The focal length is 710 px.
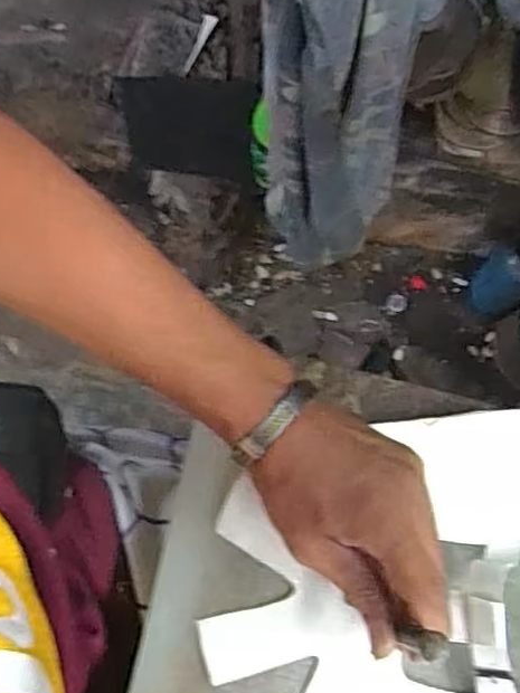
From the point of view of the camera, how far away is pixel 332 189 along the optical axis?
0.560m

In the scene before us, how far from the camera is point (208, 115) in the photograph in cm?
85.9

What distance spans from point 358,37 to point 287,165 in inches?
6.05

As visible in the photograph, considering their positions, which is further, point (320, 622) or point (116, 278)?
point (320, 622)

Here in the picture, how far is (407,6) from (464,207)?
0.589 meters

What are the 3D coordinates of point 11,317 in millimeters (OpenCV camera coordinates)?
(-402, -45, 1161)

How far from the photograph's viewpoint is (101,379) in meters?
1.060

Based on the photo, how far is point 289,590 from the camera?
420mm

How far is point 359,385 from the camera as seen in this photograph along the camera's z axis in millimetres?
493

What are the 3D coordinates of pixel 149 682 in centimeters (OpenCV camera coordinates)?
(-6.4, 19.4, 40.4)

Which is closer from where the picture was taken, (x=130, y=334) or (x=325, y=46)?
(x=130, y=334)

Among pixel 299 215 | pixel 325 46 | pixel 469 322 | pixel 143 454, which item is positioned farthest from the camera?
pixel 469 322

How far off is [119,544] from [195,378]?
0.153m

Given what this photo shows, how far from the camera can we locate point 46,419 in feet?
1.685

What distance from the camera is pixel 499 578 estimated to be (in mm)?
396

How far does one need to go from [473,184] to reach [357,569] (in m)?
0.689

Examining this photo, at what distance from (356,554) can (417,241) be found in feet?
2.562

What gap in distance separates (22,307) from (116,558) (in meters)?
0.180

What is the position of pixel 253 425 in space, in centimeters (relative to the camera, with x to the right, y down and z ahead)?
(-0.3, 4.2, 37.7)

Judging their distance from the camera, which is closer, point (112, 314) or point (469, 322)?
point (112, 314)

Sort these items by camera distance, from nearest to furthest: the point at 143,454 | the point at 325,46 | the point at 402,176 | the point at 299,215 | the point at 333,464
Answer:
the point at 333,464, the point at 325,46, the point at 143,454, the point at 299,215, the point at 402,176

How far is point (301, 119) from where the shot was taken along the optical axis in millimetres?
498

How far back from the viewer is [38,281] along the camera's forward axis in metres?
0.361
